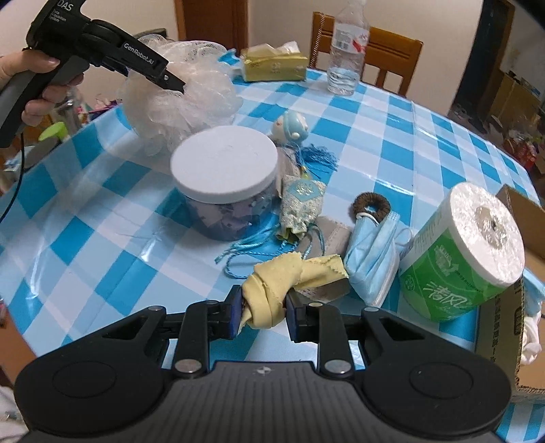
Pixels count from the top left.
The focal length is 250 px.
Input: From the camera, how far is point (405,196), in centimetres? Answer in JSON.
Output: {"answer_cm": 29}
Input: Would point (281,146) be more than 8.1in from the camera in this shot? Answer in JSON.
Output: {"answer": true}
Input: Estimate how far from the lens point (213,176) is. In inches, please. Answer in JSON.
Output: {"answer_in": 8}
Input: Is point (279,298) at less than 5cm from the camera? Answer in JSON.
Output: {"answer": false}
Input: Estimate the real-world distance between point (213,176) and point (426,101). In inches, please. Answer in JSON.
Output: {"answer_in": 84}
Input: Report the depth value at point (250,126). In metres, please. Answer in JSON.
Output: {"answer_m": 0.37}
